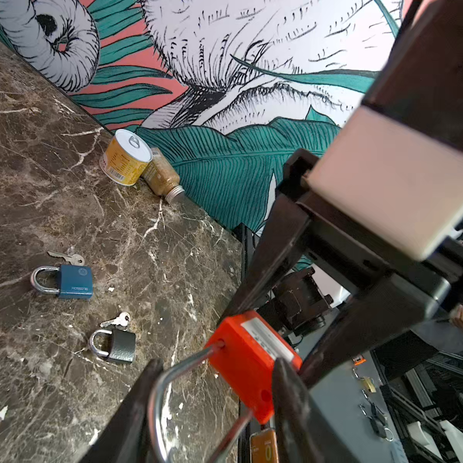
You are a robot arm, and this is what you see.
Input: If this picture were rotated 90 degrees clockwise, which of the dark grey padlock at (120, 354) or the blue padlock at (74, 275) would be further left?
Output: The dark grey padlock
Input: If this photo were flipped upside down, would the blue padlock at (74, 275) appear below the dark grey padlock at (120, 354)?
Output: Yes
